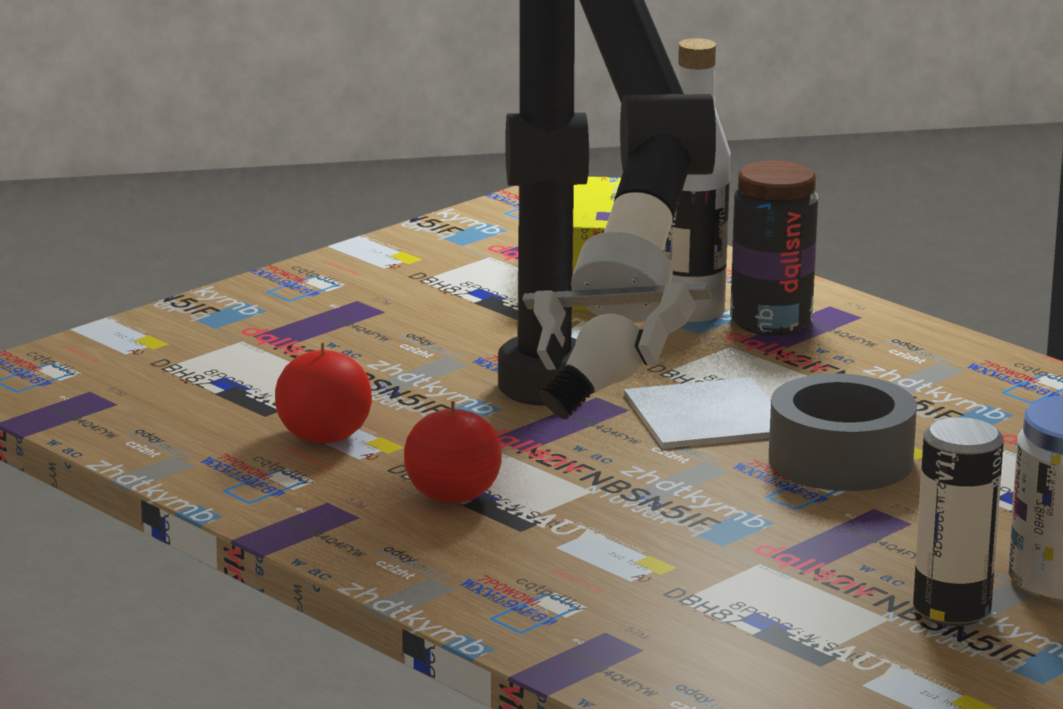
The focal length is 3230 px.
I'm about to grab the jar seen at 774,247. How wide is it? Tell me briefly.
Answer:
Looks like 0.07 m.
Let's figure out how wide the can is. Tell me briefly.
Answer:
Roughly 0.05 m.
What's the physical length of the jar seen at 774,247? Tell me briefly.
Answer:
around 0.14 m
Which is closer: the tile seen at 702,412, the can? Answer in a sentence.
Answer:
The can is closest.
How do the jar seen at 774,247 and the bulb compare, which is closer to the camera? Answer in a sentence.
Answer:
It's the bulb.
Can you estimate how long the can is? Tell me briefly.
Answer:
About 0.14 m, I think.
